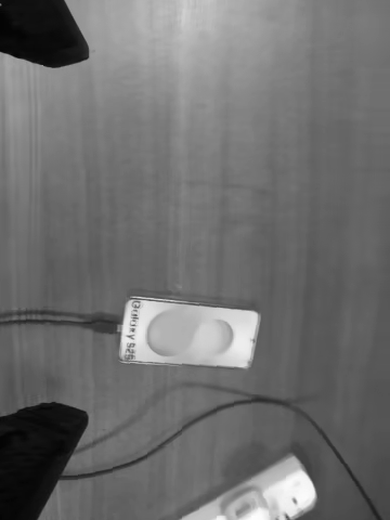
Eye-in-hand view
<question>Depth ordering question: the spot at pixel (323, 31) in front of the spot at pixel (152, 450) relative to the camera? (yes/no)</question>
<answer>yes</answer>
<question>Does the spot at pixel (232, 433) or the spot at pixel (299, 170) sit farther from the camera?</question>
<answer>the spot at pixel (232, 433)</answer>
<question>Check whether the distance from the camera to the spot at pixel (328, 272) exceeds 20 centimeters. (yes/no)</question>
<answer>yes</answer>
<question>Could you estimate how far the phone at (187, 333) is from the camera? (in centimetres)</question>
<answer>around 38 centimeters</answer>
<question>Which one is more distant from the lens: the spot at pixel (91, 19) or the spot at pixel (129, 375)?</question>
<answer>the spot at pixel (129, 375)</answer>
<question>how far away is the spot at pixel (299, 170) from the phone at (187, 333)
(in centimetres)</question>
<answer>around 21 centimeters</answer>
